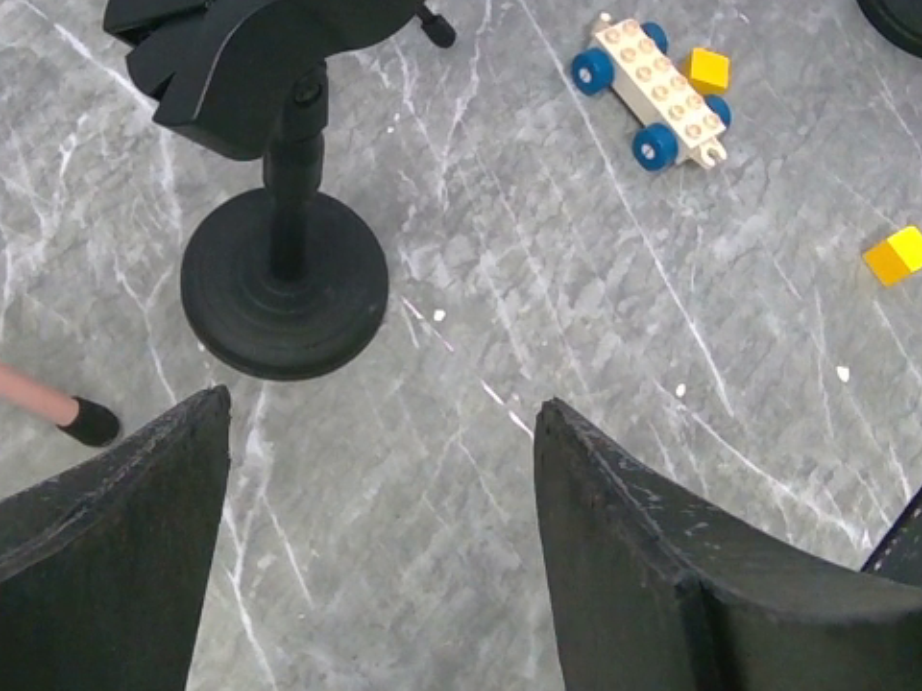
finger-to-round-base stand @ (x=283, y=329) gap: 0.284 meters
